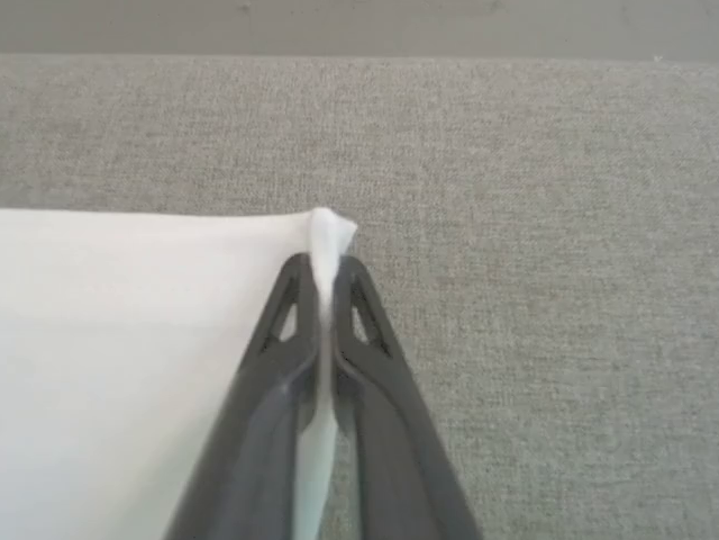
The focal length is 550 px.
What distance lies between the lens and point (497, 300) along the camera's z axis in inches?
5.73

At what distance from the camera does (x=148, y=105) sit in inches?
6.49

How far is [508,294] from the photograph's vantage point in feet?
0.480

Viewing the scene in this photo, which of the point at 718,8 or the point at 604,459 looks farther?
the point at 718,8

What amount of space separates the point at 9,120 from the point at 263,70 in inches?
3.23

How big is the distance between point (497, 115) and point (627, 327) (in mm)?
70

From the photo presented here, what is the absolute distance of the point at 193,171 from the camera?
0.155 metres

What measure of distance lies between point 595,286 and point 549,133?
49 millimetres

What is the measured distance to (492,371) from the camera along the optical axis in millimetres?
139

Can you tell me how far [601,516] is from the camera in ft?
0.429

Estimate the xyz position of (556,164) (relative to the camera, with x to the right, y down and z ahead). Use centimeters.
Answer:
(5.6, -3.0, 16.4)

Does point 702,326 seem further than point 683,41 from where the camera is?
No

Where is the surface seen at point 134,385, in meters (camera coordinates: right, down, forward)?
(-0.056, 0.029, 0.135)

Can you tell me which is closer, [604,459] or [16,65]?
[604,459]

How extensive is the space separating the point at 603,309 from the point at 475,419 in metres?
0.044

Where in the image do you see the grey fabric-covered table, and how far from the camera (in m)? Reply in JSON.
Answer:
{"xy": [652, 323], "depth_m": 0.147}

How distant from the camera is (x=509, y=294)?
0.146 metres

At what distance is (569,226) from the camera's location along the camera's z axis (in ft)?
0.508
